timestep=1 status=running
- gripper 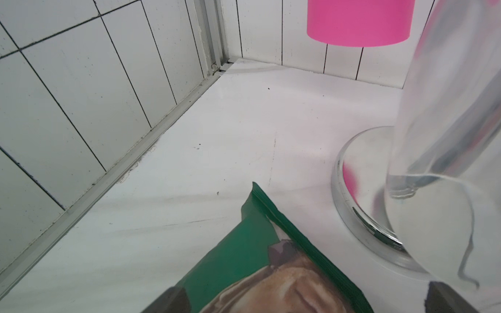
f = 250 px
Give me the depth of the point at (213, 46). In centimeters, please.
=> 46.5 centimeters
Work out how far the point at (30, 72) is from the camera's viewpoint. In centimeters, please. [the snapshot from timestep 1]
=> 26.2 centimeters
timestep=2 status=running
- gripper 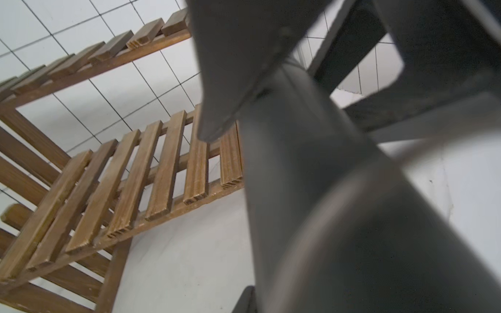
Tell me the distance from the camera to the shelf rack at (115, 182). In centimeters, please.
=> 31.5 centimeters
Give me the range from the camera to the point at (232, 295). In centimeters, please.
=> 31.8 centimeters
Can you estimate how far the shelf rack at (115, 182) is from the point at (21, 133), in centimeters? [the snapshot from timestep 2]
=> 19.3 centimeters
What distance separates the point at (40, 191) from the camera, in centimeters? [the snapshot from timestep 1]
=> 29.0 centimeters
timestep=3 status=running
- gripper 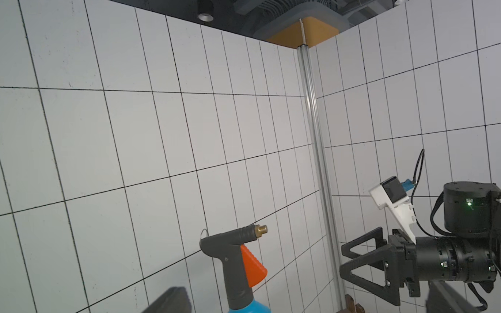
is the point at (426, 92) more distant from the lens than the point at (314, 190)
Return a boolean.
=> false
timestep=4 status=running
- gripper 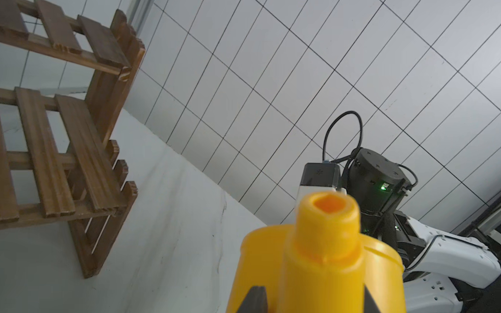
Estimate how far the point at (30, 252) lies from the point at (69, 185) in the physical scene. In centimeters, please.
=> 12.4 centimeters
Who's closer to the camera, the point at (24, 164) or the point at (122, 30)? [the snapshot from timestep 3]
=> the point at (24, 164)
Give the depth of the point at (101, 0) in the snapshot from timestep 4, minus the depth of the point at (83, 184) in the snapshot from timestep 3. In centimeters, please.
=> 16.3 centimeters
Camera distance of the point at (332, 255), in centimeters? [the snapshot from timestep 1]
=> 19.3 centimeters
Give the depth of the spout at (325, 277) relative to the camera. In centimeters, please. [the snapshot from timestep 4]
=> 5.8 centimeters
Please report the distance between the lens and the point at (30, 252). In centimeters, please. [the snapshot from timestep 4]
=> 39.2 centimeters
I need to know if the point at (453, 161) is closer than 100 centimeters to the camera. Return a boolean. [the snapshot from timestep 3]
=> true
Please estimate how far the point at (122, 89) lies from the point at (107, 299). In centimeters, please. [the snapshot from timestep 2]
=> 35.0 centimeters
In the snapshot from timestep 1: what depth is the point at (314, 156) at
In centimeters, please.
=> 27.3 centimeters
